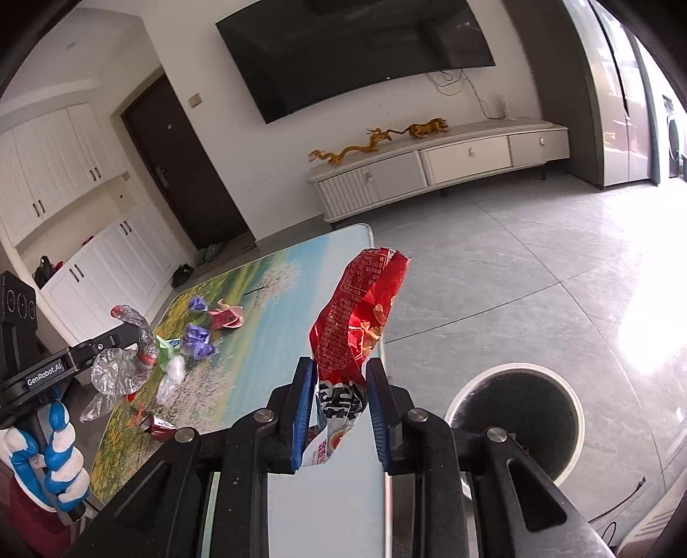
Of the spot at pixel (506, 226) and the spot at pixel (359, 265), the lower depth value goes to the spot at pixel (359, 265).
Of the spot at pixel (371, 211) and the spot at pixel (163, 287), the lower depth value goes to the spot at pixel (371, 211).
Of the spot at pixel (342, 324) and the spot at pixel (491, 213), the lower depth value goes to the spot at pixel (342, 324).
